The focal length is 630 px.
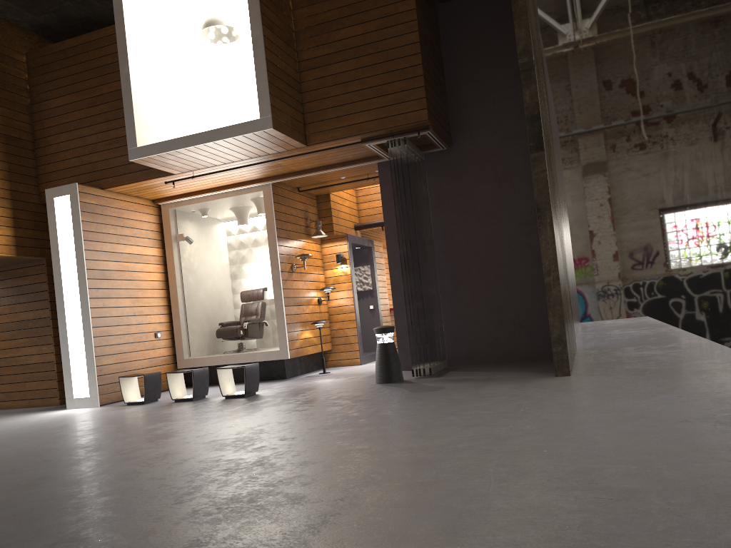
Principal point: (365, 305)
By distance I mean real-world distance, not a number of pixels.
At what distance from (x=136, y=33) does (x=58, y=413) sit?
5007mm

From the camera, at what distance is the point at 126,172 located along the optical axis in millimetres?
8970

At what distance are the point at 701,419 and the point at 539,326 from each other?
4746mm

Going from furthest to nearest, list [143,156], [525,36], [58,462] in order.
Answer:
[143,156] → [525,36] → [58,462]

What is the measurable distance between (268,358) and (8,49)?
233 inches

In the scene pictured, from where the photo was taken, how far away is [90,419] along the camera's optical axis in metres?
7.25

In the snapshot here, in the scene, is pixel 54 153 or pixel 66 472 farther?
pixel 54 153

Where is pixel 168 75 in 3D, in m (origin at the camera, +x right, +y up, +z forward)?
(-2.66, 3.12, 8.56)

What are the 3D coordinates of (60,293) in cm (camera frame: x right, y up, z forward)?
(-424, 17, 879)

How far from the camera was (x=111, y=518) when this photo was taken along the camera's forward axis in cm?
300

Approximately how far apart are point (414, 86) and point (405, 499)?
19.4 feet

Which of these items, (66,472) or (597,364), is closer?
(66,472)

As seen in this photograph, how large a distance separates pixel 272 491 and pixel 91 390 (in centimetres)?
639

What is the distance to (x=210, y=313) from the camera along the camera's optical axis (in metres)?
11.1

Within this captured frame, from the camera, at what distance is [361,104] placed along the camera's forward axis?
7.78 meters

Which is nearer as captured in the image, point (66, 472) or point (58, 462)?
point (66, 472)

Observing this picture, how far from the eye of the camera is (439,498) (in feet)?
9.03

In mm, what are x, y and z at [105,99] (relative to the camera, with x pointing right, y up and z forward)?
(-3735, 2959, 9075)

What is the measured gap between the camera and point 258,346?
38.2ft

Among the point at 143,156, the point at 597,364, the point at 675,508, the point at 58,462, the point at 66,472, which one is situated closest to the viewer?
the point at 675,508

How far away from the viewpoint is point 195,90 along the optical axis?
30.0ft

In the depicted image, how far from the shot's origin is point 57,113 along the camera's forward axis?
9369mm

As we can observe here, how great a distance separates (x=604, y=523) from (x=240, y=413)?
4.59 meters
